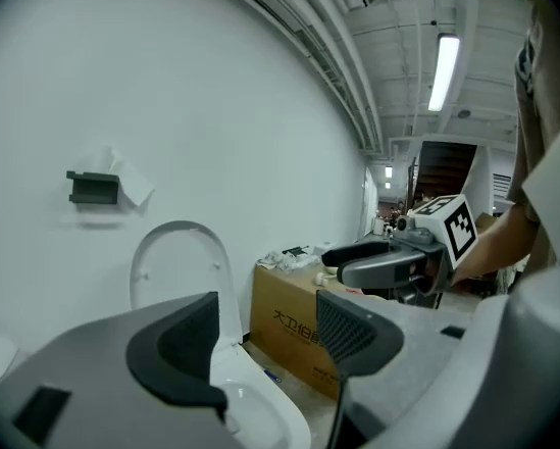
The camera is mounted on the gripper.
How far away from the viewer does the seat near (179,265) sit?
46 cm
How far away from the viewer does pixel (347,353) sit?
6 cm
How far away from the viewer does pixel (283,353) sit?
84 cm
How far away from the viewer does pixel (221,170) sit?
72 cm
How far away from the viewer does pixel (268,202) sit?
103 cm
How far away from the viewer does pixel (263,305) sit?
95 cm
